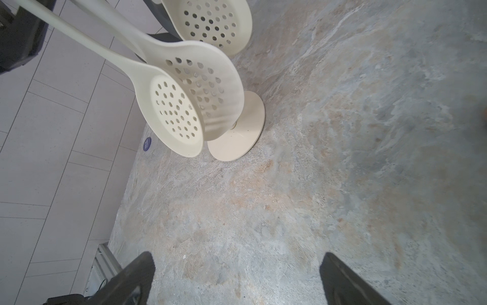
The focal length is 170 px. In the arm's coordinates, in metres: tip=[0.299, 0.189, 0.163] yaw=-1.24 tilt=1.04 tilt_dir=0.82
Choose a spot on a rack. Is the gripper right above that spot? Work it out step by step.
Rack: at (239, 148)
Going straight down, the gripper lands at: (316, 249)
Gap right in the image ≈ -0.111 m
Gap up in the image ≈ 0.159 m
Image right, in the arm's axes = (cos(yaw), sin(yaw)) = (cos(-1.24), sin(-1.24)) = (0.325, -0.946)
Image up, in the arm's axes = (-sin(yaw), cos(yaw)) = (0.946, 0.325)
Move = gap right × image right + gap up × image up = -0.111 × (0.325, -0.946) + 0.159 × (0.946, 0.325) = (0.114, 0.157) m
Goal = tip + move = (0.299, 0.189) + (0.114, 0.157) = (0.413, 0.346) m
Distance to move = √(0.114² + 0.157²) = 0.194 m
Lined up (within 0.02 m)? 0.194 ≥ 0.02, so no
